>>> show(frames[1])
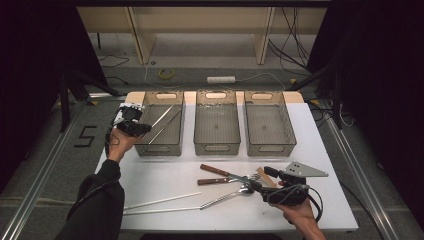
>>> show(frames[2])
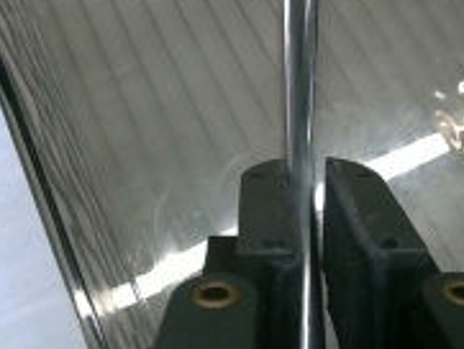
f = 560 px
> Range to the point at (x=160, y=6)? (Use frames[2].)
Roughly 20.3 cm from the viewpoint.
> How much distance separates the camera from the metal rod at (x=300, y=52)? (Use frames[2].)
The depth is 19.4 cm.
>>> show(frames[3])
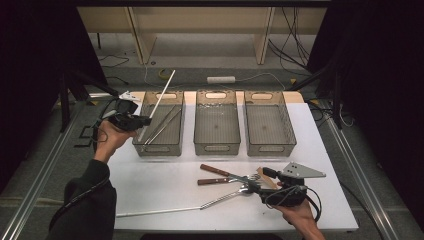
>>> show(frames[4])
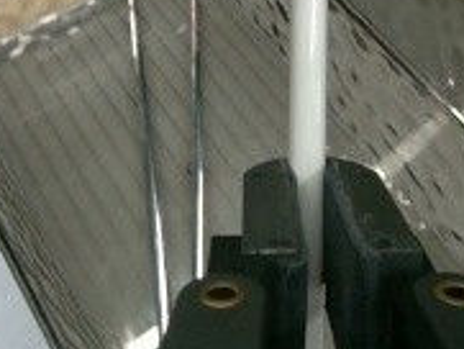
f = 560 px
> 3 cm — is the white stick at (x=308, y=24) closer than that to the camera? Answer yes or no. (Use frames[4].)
no
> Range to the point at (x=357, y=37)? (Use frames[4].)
The depth is 22.3 cm.
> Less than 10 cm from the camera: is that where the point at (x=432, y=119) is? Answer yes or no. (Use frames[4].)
no
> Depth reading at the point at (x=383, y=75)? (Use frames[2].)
It's 19.1 cm away.
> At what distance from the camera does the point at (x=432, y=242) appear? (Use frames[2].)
Its depth is about 17.1 cm.
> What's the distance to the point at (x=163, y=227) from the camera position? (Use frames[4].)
Its depth is about 26.0 cm.
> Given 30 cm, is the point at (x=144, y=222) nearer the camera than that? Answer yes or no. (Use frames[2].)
yes
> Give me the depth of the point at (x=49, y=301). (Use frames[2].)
Its depth is about 17.0 cm.
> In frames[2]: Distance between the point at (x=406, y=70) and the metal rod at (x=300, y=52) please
Around 3.7 cm.
